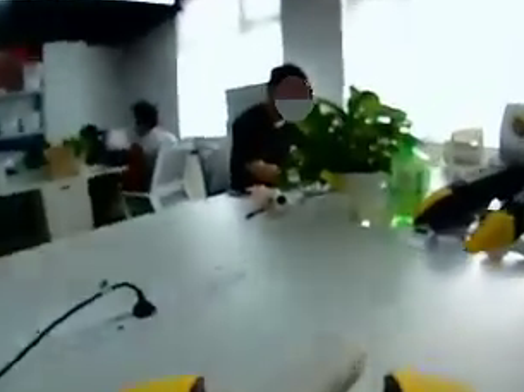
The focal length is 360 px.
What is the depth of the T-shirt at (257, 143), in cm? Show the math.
Physical size ~ 36.2 cm
Edge pixels: (230, 181), (275, 120)
Apparent size = sqrt((275 - 230)**2 + (181 - 120)**2) = 76 px
Depth = focal length * physical size / apparent size = 360 * 36.2 / 76 = 171.5 cm
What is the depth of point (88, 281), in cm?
62.0
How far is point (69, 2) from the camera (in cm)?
363.6
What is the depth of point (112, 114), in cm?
461.4
